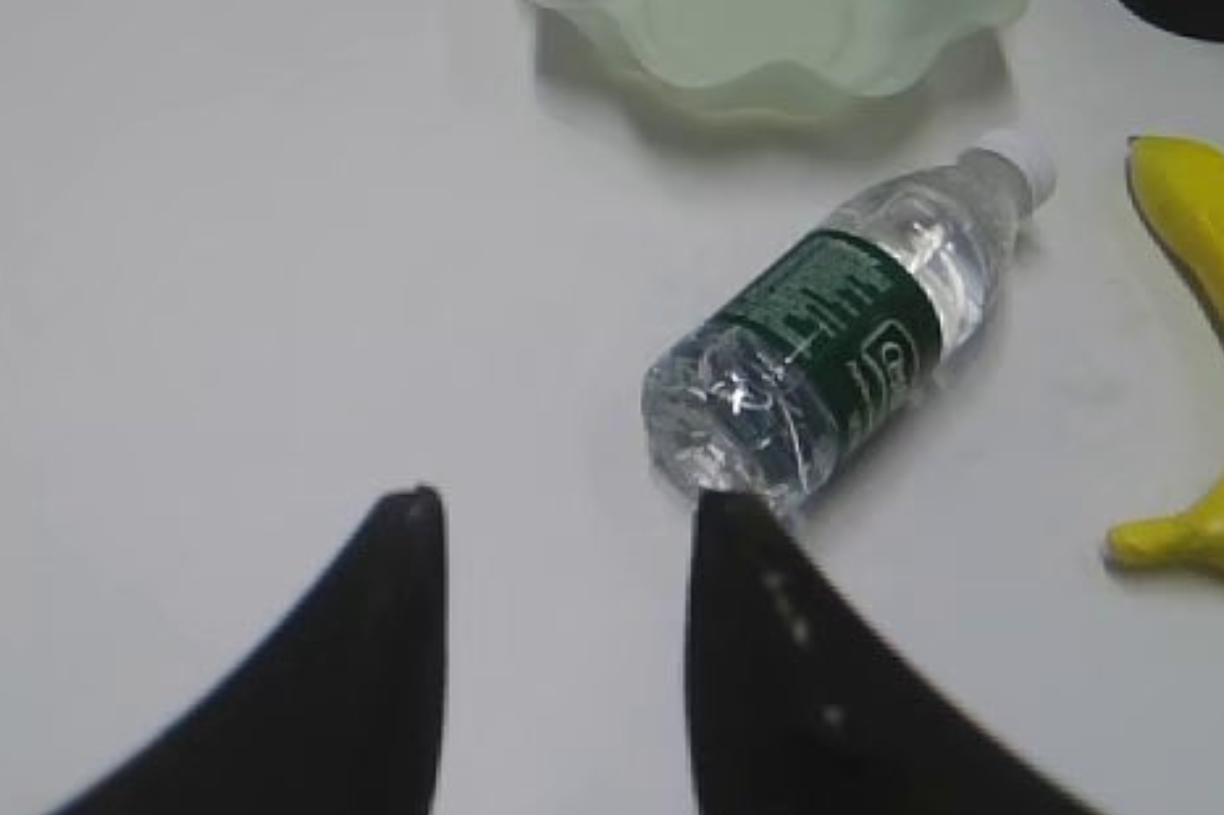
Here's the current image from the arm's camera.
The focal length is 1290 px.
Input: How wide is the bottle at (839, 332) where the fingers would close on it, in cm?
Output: 6.0 centimeters
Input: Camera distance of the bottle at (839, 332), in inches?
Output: 14.7 inches
